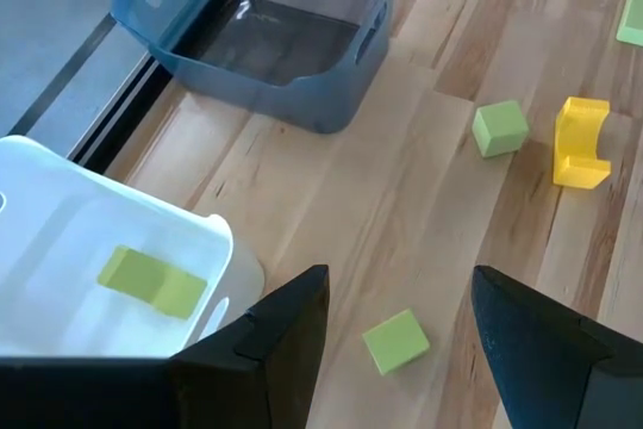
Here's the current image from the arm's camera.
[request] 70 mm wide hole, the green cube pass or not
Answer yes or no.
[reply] Yes.
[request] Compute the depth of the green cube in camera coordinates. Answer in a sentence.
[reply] The camera sees the green cube at a depth of 252 mm.
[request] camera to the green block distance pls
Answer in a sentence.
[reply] The distance between the lens and the green block is 277 mm.
